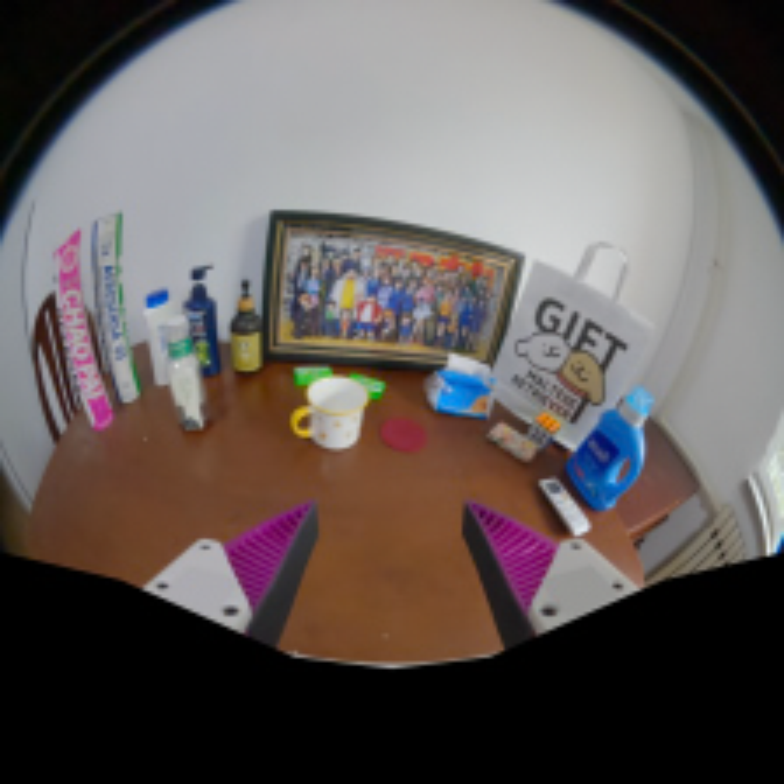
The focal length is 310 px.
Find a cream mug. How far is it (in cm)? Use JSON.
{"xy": [330, 425], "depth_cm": 45.8}
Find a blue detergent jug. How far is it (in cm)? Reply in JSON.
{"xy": [617, 439], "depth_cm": 42.8}
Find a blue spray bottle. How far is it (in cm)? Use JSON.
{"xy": [201, 313], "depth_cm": 49.0}
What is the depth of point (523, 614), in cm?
6.1
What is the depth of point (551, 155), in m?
0.550
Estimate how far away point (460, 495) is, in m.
0.465
